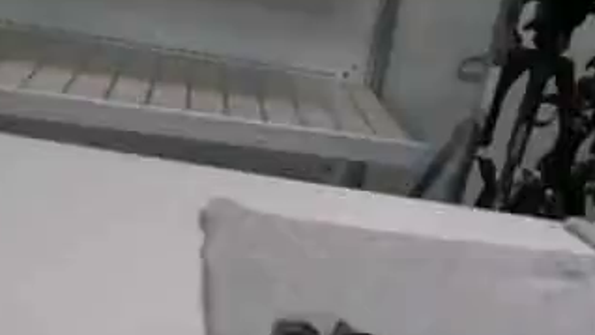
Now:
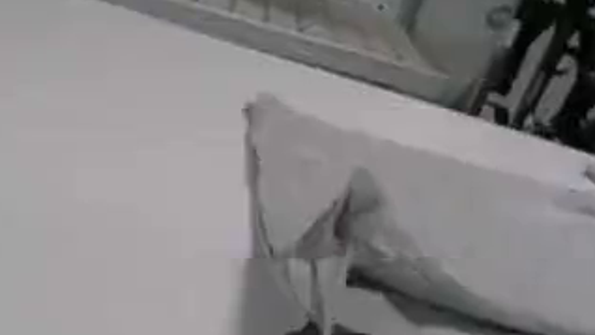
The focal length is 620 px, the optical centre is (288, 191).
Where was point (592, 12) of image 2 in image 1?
[565, 54]
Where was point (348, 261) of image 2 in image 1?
out of view
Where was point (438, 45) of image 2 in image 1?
[412, 110]
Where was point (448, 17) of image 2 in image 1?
[417, 80]
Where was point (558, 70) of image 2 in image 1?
[539, 121]
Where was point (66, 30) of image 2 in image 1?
out of view
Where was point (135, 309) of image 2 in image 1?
out of view
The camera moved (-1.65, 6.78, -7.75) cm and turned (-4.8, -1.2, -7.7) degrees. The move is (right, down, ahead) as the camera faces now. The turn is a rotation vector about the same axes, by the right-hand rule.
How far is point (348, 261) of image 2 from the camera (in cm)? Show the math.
In image 1: out of view, so can't triangulate
Depth by eye: about 32.6 cm
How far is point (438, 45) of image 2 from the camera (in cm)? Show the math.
In image 1: (412, 110)
Lens distortion: small
Without the rotation = (412, 110) rotated by (4.8, 1.2, 7.7) degrees = (441, 75)
Shift in y = 75 - 45 = 30 px
Pixels from centre = 75 - 191 = -116 px
Depth = (focal length * move down - pixels from centre * move ahead) / shift = (620 * 6.78 - (-116) * (-7.75)) / 30 = (4203.6 - 899) / 30 = 3304.6 / 30 = 110.2 cm
